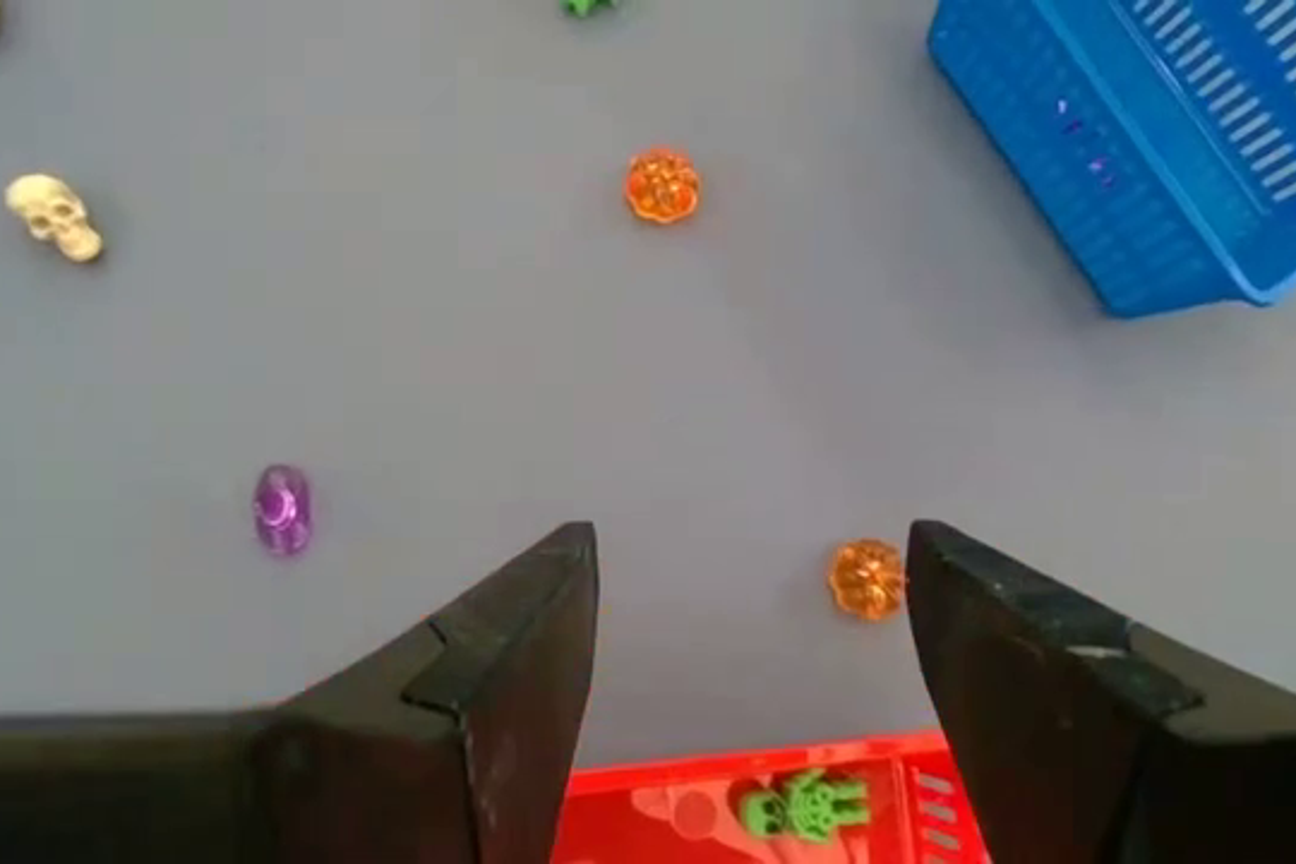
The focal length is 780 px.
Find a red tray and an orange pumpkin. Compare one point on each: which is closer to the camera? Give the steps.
Red tray: pixel (762, 805), depth ≈ 20.7 cm
Orange pumpkin: pixel (862, 577), depth ≈ 23.2 cm
Depths: 20.7 < 23.2
Closer to the camera: red tray
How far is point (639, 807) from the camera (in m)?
0.21
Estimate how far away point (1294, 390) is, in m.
0.29
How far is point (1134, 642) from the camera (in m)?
0.07
